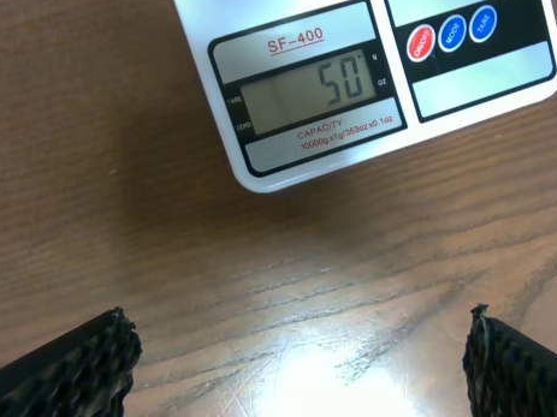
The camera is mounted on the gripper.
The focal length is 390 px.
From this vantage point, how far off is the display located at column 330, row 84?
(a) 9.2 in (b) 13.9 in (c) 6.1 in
(c)
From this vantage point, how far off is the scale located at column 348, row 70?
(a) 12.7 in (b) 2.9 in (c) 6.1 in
(c)
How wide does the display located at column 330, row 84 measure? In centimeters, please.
1.9 cm
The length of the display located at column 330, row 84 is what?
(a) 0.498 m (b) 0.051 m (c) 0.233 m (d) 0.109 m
(b)
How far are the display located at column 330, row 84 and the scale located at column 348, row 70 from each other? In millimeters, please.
9 mm
